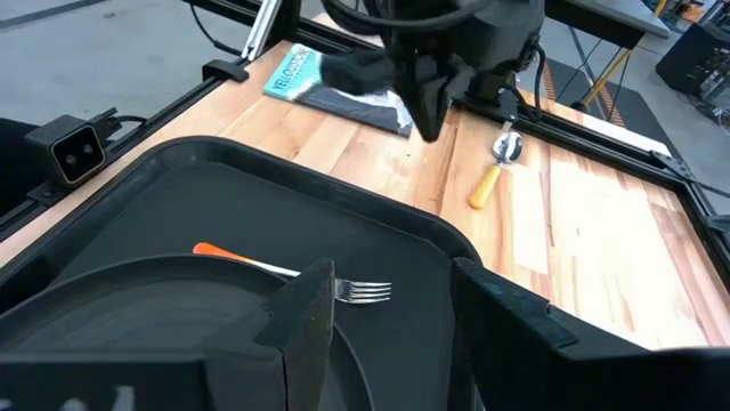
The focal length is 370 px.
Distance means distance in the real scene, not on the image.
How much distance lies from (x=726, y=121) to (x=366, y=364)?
187.74 inches

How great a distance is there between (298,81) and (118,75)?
5.942 ft

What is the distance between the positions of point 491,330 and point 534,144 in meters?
0.599

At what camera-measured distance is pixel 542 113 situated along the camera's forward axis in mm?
653

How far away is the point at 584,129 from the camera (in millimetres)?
656

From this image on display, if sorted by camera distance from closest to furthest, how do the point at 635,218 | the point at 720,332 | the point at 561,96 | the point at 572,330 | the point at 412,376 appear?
1. the point at 572,330
2. the point at 412,376
3. the point at 720,332
4. the point at 635,218
5. the point at 561,96

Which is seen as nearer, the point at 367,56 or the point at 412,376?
the point at 367,56

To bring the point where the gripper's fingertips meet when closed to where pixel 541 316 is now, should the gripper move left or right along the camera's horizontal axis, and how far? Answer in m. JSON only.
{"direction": "right", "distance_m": 0.023}

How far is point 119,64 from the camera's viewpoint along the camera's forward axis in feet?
6.297

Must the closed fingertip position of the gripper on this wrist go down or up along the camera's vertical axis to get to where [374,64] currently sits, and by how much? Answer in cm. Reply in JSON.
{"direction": "up", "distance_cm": 11.9}

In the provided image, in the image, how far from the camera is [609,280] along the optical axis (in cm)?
43.0

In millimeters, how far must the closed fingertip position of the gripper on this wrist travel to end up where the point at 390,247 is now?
270

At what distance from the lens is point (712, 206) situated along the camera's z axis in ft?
1.865

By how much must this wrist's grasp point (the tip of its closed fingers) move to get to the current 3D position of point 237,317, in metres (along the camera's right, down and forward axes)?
(-0.101, 0.062, 0.160)

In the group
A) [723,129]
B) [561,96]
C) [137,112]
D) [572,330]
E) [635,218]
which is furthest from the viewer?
[723,129]

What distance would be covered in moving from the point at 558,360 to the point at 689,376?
0.071 ft

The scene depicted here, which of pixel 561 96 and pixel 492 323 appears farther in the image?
pixel 561 96

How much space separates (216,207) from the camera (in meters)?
0.357

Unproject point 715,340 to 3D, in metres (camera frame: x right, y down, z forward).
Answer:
(0.390, 0.147, 0.406)

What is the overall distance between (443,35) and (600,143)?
1.718 ft

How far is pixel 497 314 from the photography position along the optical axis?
0.077 meters

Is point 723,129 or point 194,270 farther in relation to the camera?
point 723,129

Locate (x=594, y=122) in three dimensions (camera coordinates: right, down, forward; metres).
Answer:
(0.462, -0.169, 0.730)

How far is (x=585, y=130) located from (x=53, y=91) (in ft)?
6.894

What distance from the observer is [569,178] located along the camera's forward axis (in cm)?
56.3

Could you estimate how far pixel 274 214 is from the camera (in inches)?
14.58

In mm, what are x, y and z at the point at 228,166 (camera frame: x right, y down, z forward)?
(-144, -45, 397)
